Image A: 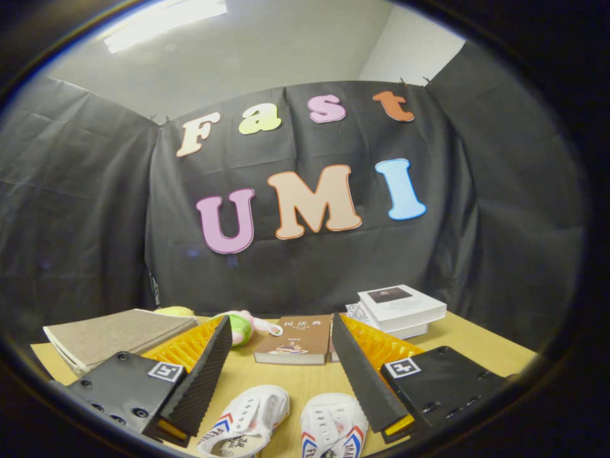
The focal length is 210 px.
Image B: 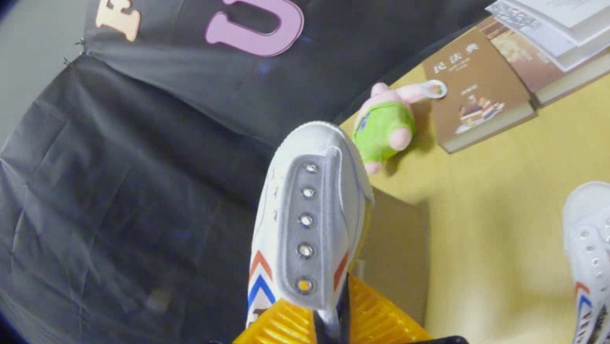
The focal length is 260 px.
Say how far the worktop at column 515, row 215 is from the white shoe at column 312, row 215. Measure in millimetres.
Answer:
289
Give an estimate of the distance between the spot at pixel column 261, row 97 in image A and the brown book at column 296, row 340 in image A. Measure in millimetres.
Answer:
1421
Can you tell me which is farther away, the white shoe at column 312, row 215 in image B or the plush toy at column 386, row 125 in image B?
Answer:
plush toy
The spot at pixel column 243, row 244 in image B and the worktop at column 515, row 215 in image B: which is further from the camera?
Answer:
spot at pixel column 243, row 244 in image B
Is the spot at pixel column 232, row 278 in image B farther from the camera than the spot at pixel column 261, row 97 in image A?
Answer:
no
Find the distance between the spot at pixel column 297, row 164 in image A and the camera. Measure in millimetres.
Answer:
962
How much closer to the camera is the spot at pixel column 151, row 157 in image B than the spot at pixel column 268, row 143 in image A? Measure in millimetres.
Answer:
147
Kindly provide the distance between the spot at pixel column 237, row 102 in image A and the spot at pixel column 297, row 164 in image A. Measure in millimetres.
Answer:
693
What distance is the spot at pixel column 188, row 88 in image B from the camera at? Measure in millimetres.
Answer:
948
